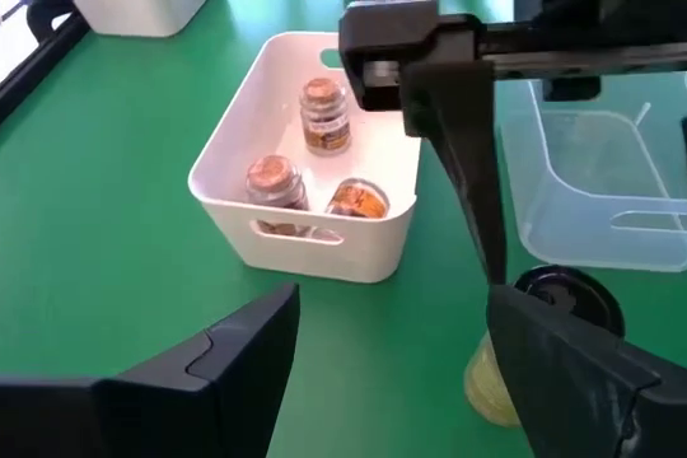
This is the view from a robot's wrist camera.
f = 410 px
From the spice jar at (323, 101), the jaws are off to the right as seen in the photo.
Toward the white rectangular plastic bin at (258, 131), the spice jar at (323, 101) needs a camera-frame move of 5.3 cm left, 2.3 cm down and 0.5 cm forward.
